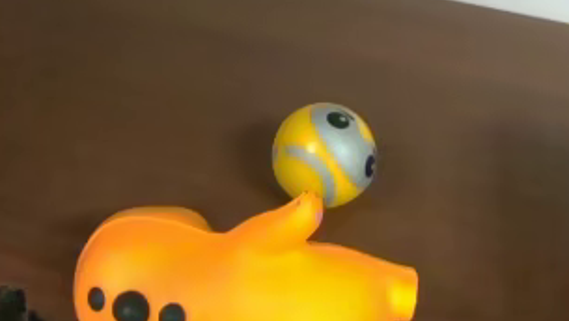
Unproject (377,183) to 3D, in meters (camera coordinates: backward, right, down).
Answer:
(-0.365, 0.057, 0.014)

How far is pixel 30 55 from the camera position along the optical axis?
17.41 inches

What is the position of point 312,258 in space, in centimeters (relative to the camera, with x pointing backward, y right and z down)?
(-23.7, 1.1, 3.7)

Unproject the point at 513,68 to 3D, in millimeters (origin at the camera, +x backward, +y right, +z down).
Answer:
(-487, 191, -77)

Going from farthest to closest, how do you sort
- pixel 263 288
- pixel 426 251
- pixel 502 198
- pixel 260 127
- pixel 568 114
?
pixel 568 114 → pixel 260 127 → pixel 502 198 → pixel 426 251 → pixel 263 288

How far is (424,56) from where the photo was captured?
1.599 ft

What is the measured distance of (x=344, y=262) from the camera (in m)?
0.24

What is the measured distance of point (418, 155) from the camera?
38.9cm

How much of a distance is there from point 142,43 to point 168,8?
0.204ft

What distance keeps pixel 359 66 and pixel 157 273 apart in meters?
0.28

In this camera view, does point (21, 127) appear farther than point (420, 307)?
Yes

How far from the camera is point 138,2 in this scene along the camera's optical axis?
1.700ft

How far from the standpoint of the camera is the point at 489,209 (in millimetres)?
355

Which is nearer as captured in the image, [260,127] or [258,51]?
[260,127]

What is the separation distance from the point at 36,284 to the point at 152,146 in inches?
4.31

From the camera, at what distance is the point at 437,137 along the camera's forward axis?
0.41 m

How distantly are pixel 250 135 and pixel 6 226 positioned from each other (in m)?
0.15

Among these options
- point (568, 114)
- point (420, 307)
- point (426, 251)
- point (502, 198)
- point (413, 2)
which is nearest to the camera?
point (420, 307)

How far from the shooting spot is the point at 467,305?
30.2cm

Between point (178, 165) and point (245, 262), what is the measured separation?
5.82 inches

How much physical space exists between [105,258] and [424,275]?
16.1 centimetres

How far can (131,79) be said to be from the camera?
42.8cm
